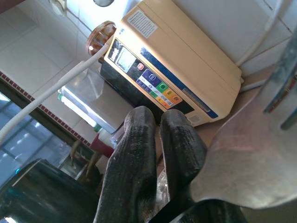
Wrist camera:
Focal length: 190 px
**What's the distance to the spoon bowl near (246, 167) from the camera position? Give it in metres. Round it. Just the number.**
0.06

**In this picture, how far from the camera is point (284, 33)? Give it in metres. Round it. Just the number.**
0.34

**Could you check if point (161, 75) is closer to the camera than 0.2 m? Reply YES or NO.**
NO

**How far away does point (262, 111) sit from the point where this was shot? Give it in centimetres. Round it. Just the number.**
6

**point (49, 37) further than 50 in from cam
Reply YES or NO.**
NO

